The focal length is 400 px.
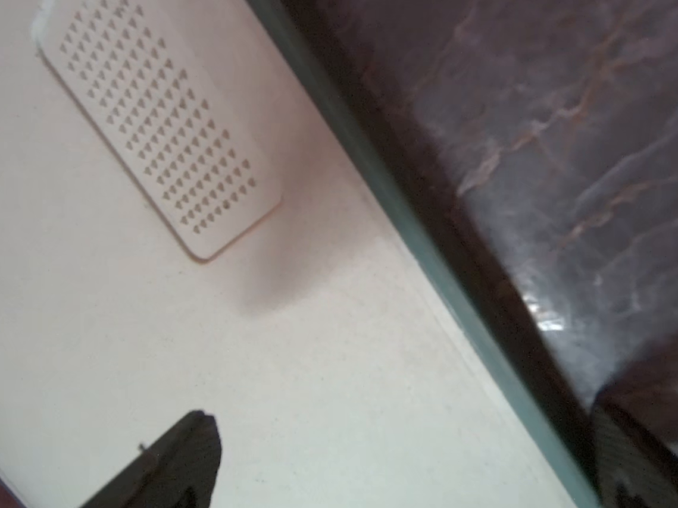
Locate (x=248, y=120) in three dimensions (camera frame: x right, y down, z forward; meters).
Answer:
(-0.021, -0.030, 0.097)

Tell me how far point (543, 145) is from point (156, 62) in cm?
9.1

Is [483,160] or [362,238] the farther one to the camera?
[362,238]

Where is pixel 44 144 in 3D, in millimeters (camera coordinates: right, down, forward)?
(-88, -32, 133)

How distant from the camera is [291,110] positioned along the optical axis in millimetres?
89

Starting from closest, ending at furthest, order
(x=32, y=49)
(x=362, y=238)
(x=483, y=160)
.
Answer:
(x=483, y=160), (x=362, y=238), (x=32, y=49)

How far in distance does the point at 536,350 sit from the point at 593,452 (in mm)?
29

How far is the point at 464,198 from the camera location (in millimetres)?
82

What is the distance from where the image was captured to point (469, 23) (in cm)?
6.6

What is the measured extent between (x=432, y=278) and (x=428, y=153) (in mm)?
26

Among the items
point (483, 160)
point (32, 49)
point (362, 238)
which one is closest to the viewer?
point (483, 160)

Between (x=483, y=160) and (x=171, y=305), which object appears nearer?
(x=483, y=160)

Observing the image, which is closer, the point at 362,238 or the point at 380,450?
the point at 362,238

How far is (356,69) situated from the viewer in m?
0.081

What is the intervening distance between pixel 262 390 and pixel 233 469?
0.049 metres

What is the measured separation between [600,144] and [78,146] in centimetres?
13.6

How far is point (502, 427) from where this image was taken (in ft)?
0.327

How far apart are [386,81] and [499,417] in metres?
0.079

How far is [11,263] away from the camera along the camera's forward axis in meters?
0.177

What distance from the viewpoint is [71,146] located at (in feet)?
0.418

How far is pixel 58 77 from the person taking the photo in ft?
0.389

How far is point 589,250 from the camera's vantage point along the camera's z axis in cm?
7.4

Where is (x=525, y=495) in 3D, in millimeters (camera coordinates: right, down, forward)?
(49, 58, 104)
